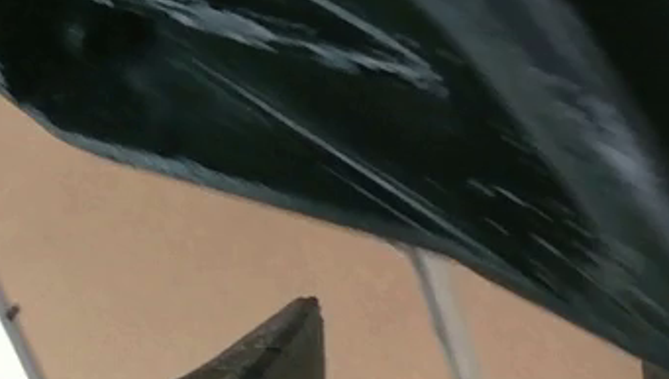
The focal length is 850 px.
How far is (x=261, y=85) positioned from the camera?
90 mm

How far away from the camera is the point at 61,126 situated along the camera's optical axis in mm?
99

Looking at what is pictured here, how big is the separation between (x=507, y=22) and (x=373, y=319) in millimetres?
221

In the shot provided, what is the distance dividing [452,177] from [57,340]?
1.071 feet

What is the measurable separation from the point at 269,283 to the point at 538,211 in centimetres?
23.9

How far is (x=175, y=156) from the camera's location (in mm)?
95

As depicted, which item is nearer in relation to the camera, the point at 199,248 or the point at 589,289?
the point at 589,289

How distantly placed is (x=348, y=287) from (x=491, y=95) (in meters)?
0.22

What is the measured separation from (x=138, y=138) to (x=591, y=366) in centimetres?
16.8

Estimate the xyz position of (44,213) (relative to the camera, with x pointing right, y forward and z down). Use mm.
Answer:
(-118, 386, 10)

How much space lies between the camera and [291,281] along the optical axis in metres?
0.30

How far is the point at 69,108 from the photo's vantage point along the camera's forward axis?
9.9 cm

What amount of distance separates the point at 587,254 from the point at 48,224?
0.34 meters

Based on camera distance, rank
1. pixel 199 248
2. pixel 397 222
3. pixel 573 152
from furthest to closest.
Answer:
pixel 199 248
pixel 397 222
pixel 573 152

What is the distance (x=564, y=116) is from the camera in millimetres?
63

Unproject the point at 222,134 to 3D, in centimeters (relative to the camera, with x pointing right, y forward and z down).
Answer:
(-1.1, 9.4, -0.6)

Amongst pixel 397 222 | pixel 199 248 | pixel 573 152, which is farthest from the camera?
pixel 199 248

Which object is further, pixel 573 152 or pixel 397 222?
pixel 397 222

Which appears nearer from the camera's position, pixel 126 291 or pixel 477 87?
pixel 477 87

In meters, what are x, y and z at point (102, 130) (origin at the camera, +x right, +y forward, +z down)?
(-0.024, 0.098, -0.006)

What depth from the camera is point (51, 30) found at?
0.10 m

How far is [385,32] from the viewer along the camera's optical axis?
6.8 cm

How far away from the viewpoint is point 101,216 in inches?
14.32
